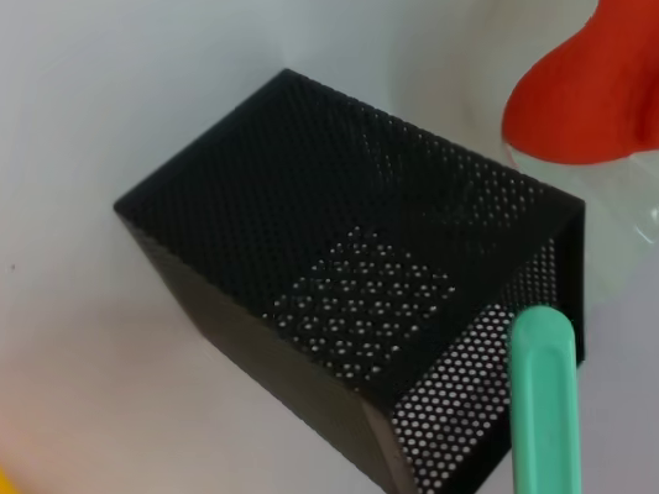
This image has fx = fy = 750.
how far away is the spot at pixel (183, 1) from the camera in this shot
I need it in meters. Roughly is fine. 0.20 m or so.
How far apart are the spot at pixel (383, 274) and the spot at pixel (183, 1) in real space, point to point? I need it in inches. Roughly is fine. About 4 in.
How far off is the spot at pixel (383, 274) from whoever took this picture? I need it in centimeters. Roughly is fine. Close to 17 cm.
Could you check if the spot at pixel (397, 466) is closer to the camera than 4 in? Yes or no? no
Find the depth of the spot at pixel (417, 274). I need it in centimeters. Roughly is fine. I'd say 17 cm.
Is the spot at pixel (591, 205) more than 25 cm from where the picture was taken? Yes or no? yes
